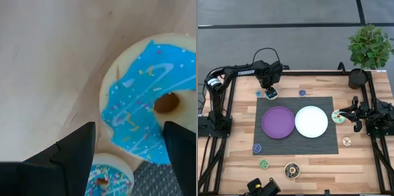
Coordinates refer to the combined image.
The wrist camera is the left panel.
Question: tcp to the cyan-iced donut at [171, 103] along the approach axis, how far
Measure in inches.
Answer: 0.6 inches

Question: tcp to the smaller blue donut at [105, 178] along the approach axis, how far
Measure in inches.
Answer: 0.3 inches

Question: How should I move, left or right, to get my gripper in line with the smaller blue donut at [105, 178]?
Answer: Left

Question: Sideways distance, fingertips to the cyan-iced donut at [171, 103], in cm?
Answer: Right by 2.8 centimeters

